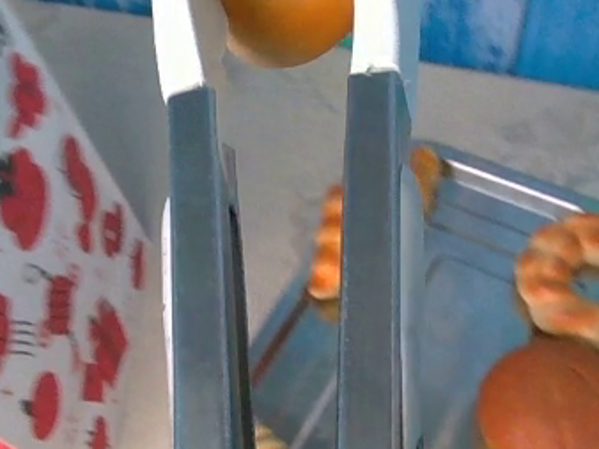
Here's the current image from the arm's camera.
<question>Give me the difference in range between the spot at (270, 396) and the spot at (241, 16), the first being farther. I need it in centimeters. No need to be exact. Answer in JSON.</question>
<answer>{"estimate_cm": 36}</answer>
<question>How far does the spot at (263, 405) lie from the point of view of this shot (centimeters)? No need to be exact. Answer in JSON.</question>
<answer>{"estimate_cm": 48}</answer>
<question>Report the depth value at the spot at (548, 270). I need it in centimeters. No need to be exact. Answer in JSON.</question>
<answer>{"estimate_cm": 49}</answer>
<question>what depth is the spot at (284, 348) at
I need it in centimeters. No need to be exact. Answer in JSON.</question>
<answer>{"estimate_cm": 51}</answer>
